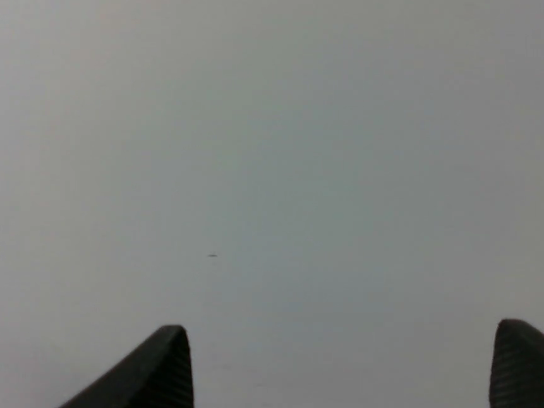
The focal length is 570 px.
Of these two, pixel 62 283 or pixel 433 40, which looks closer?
pixel 433 40

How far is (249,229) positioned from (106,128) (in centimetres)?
14.8

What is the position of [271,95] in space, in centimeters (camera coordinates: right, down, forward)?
(0.0, -8.2, 43.6)

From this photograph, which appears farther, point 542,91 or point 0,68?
point 0,68

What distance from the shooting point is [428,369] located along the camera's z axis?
0.479 m

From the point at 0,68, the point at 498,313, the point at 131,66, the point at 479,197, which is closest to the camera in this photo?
the point at 479,197

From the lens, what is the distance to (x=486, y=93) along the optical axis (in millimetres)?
382

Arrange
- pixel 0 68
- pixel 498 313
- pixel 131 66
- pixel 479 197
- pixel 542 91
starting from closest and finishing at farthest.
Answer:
pixel 542 91 → pixel 479 197 → pixel 498 313 → pixel 131 66 → pixel 0 68

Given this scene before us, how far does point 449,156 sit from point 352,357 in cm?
20.6

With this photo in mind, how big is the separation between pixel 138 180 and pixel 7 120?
132mm

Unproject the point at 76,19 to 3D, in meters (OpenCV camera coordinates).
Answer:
(-0.151, -0.144, 0.469)

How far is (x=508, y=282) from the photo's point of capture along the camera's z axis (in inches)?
16.79

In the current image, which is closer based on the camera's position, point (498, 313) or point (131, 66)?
point (498, 313)

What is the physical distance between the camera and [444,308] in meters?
0.453

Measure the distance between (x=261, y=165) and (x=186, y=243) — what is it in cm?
11.2

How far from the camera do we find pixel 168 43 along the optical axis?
1.476ft

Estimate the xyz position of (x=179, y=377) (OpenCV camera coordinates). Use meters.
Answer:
(-0.017, 0.033, 0.110)

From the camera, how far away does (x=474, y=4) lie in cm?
36.4

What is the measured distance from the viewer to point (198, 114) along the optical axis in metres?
0.465

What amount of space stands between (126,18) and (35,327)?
1.215 ft

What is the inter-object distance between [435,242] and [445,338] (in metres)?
0.087

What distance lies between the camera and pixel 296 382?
1.781 feet

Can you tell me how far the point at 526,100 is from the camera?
37.4 cm
